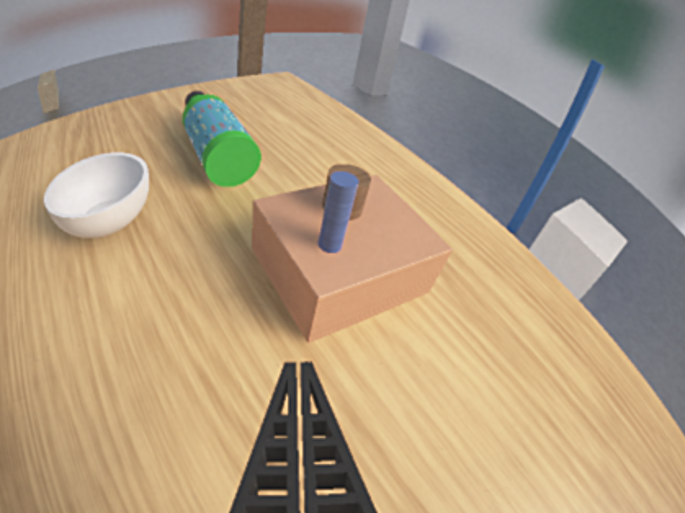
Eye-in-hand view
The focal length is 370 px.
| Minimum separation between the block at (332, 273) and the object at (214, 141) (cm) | 8.7 |
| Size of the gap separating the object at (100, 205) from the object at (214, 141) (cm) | 5.3 |
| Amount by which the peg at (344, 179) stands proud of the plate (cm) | 5.2 |
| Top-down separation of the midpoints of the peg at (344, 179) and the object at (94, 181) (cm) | 20.9 |
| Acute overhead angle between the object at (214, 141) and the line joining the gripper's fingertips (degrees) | 66 |
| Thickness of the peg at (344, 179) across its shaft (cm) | 1.6 |
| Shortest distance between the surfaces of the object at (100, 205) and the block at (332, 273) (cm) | 9.7 |
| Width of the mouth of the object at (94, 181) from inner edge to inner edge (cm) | 8.9 |
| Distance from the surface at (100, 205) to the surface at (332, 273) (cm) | 24.2 |
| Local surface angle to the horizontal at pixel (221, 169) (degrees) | 90 |
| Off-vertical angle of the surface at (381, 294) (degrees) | 0 |
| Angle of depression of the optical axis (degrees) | 44 |
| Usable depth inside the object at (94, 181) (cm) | 4.0 |
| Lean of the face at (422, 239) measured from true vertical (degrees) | 90 |
